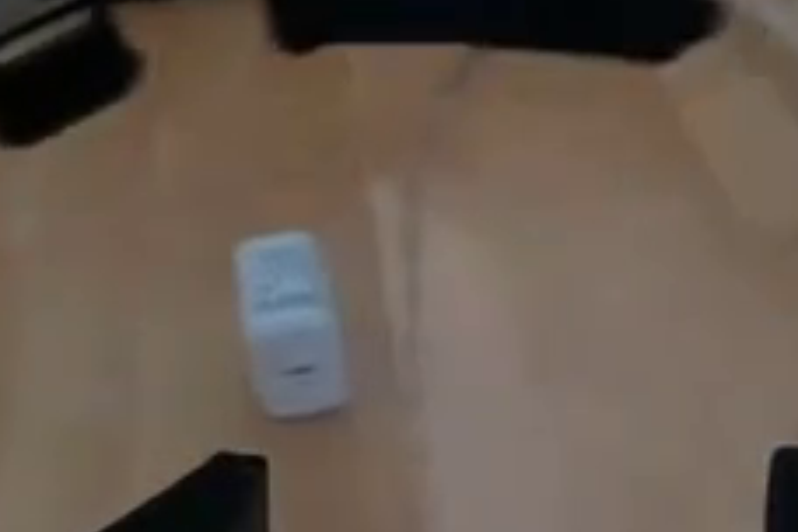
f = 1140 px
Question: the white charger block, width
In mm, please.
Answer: 29 millimeters

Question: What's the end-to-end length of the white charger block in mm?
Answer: 59 millimeters

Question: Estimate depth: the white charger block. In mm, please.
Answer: 341 millimeters

